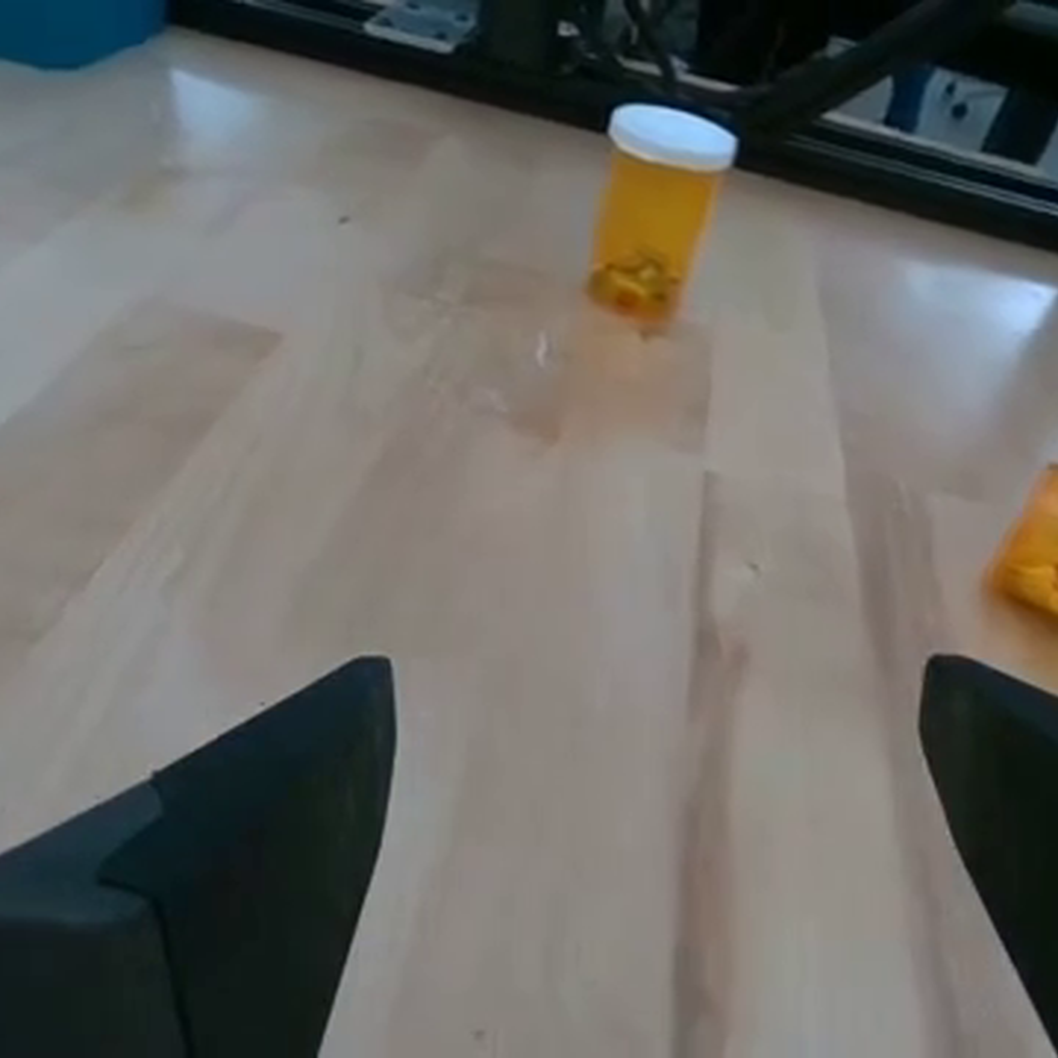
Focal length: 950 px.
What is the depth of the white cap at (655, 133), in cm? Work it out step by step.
Actual span ≈ 4.3 cm
Opposite edges: (613, 123), (732, 153)
Apparent span = √((732 - 613)² + (153 - 123)²) = 123 px
Depth = focal length · actual span / apparent span = 950 · 4.3 / 123 = 33.2 cm
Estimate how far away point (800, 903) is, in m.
0.19
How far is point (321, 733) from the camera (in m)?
0.09
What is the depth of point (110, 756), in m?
0.18
